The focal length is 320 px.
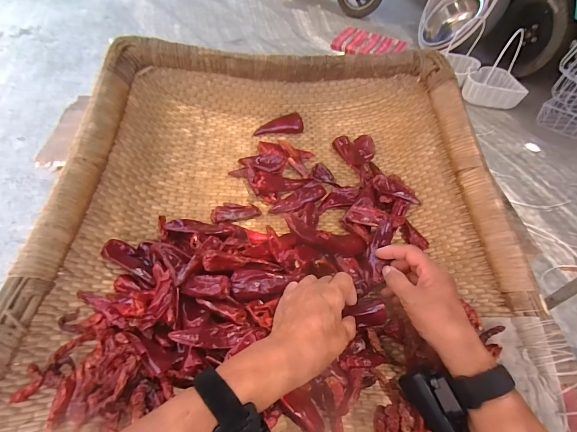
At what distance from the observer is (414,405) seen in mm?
333

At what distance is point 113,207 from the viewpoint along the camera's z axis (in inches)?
17.95

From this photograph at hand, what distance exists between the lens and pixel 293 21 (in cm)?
229.6

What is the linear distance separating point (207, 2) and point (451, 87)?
2534 mm

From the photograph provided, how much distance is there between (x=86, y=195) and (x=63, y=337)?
176 millimetres

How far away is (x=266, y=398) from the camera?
261 millimetres

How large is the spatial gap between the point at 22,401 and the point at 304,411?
27.2cm

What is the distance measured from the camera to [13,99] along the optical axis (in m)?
1.46

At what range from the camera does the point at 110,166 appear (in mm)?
467

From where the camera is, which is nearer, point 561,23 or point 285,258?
point 285,258

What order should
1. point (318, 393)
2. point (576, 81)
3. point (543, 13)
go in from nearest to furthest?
point (318, 393) → point (576, 81) → point (543, 13)

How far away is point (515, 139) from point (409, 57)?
1.36 metres

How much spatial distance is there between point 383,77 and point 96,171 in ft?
1.61

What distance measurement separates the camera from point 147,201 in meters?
0.50

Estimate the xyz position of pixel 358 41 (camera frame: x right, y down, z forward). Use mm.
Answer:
(315, -792, 1468)

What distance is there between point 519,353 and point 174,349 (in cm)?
39.9

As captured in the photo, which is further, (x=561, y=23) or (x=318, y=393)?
(x=561, y=23)

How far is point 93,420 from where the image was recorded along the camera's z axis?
313 millimetres

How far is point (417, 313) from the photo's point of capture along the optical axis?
345 millimetres

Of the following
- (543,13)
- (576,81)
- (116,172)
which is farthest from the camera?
(543,13)

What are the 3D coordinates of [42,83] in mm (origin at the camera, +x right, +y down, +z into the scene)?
(-1214, -656, 1603)

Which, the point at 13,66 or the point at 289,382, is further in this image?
the point at 13,66

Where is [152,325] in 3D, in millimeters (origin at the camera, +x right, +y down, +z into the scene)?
(-150, 121, 357)
